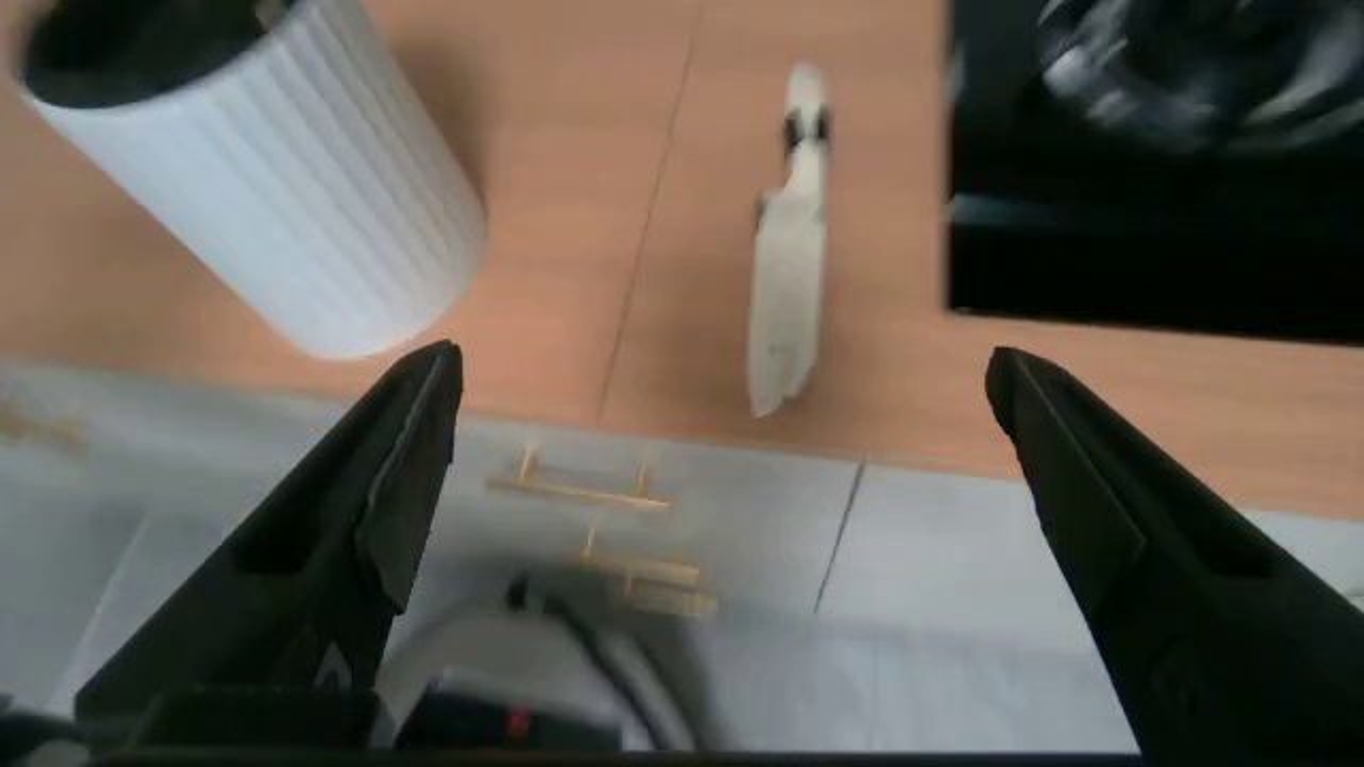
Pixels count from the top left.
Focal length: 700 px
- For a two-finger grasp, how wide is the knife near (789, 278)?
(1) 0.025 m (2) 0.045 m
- (2) 0.045 m
